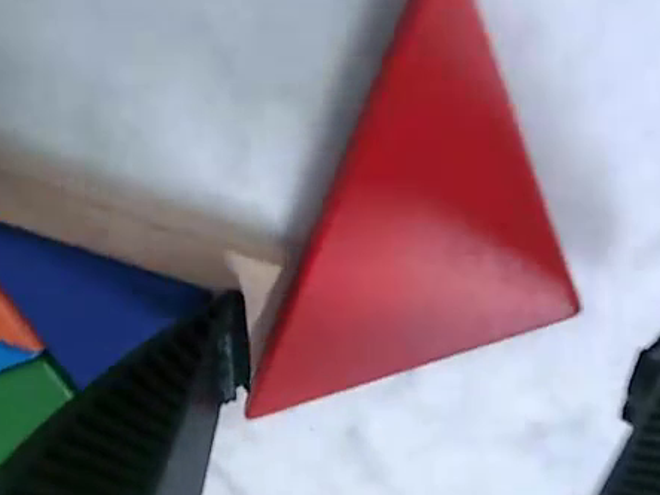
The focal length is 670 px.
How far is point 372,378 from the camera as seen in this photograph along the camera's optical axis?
0.451 feet

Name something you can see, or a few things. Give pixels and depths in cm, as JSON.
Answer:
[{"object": "red triangle", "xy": [415, 207], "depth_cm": 11.7}]

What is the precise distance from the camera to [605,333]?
5.57 inches

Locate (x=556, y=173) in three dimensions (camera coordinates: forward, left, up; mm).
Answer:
(122, -40, 13)

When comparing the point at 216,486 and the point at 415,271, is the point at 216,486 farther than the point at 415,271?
Yes

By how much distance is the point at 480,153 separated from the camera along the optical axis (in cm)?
11.2

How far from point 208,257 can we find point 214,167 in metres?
0.017

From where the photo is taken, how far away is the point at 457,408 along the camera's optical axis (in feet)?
0.505

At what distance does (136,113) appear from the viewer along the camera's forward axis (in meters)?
0.116

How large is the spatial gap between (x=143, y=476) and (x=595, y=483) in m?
0.121

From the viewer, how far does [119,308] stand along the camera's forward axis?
0.126 meters

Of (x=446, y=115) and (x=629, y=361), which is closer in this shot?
(x=446, y=115)

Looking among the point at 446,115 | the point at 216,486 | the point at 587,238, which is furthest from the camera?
the point at 216,486

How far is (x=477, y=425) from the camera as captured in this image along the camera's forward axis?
6.17 inches

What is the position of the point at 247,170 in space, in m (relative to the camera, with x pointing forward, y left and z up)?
(0.122, 0.015, 0.014)

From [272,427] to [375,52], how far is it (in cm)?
9.1

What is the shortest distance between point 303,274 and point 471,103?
0.141 ft

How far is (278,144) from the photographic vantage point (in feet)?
0.391
